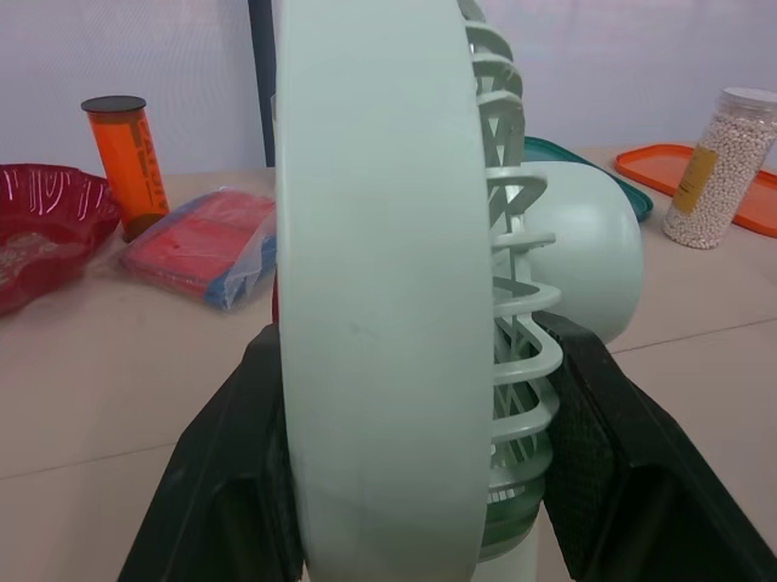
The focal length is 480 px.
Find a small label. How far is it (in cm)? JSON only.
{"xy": [702, 163], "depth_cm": 43.8}
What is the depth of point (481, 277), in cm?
5.8
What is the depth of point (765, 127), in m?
0.407
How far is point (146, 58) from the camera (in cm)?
58.2
